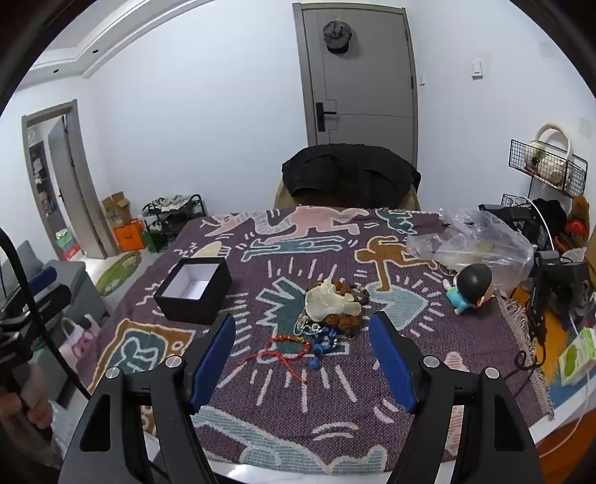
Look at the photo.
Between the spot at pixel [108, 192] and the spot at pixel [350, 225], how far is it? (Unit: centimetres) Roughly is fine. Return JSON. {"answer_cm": 287}
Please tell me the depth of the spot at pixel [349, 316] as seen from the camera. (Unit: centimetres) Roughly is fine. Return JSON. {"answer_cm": 31}
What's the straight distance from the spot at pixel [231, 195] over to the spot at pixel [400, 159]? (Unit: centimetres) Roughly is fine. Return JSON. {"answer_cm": 157}
